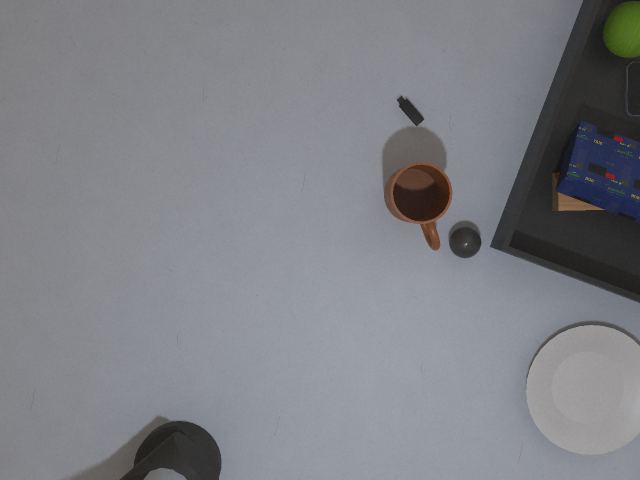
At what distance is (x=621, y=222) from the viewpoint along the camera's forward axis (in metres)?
1.17

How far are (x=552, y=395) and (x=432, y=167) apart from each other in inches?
13.58

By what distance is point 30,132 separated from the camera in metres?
1.17

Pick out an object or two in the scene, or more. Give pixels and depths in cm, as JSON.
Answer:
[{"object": "ball", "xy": [465, 242], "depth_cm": 113.6}, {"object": "mug", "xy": [419, 197], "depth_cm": 117.0}]

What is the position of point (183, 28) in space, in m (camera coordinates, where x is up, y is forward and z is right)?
(0.266, 1.167, -0.172)

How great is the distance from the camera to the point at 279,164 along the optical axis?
1173 millimetres

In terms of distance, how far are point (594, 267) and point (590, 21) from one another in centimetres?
30.5

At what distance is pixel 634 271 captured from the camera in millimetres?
1174

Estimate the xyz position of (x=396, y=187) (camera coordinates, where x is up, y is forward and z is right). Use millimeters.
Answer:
(66, 1170, 97)

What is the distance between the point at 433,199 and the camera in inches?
46.07

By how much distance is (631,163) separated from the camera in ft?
3.59

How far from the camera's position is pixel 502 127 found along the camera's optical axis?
3.842 feet

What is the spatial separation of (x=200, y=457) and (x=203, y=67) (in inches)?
18.96

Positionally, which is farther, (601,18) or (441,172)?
(601,18)

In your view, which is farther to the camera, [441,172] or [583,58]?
[583,58]

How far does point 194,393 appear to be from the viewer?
1183mm

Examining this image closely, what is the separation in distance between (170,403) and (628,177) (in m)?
0.63
